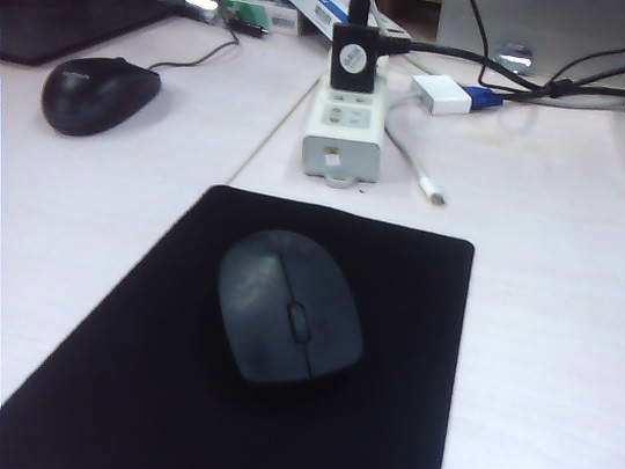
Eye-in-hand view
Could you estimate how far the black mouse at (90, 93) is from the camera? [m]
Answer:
approx. 0.385 metres
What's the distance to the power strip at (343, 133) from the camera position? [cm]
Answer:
approx. 36.3 centimetres
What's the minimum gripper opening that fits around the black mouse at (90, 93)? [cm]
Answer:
approx. 8.3 centimetres
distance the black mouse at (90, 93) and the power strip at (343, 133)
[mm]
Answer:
approx. 190 millimetres
